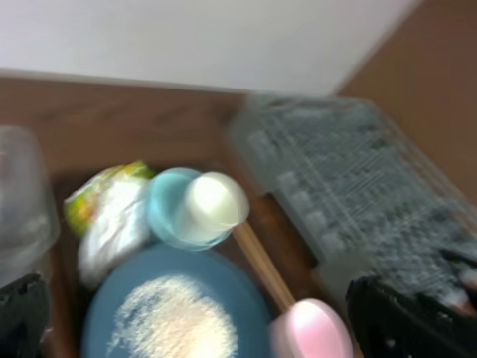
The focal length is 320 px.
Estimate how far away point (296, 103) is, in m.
0.722
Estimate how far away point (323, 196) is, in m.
0.542
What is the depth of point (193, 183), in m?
0.399
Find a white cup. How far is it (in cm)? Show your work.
Pixel: (214, 208)
Opposite edges: (176, 226), (239, 187)
Size in pixels = √((239 − 176)² + (226 − 187)²) = 74 px
Actual size ≈ 10.0 cm
Depth = focal length × actual size ÷ size in pixels = 320 × 10.0 ÷ 74 = 43.2 cm
